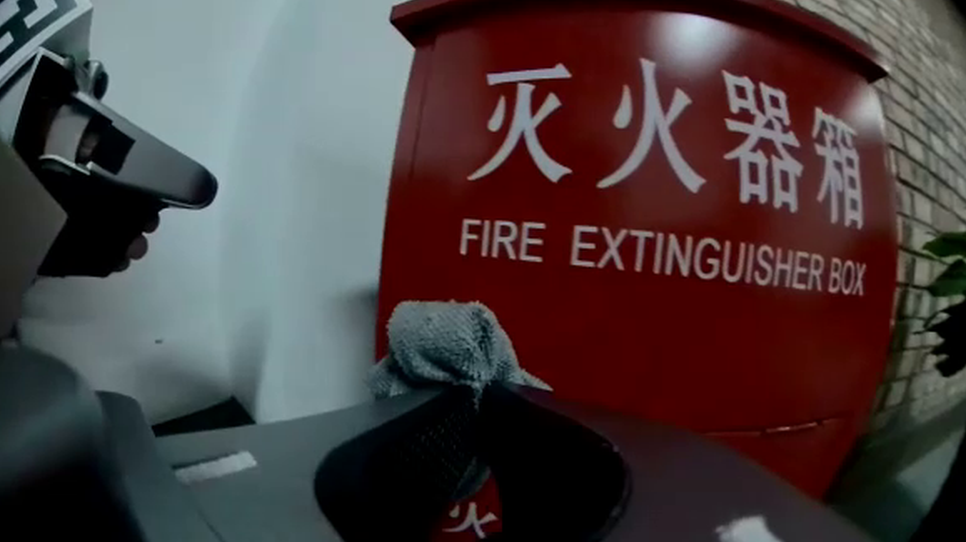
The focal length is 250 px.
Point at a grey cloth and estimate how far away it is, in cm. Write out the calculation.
Location: (442, 341)
Opposite edges: (458, 385), (460, 302)
Size in the image = sqrt((460 - 458)**2 + (385 - 302)**2) = 83 px
Actual size ~ 3.5 cm
Depth = focal length * actual size / size in the image = 250 * 3.5 / 83 = 10.5 cm
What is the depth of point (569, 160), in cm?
10.5
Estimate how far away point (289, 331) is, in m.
0.233
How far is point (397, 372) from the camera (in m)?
0.104
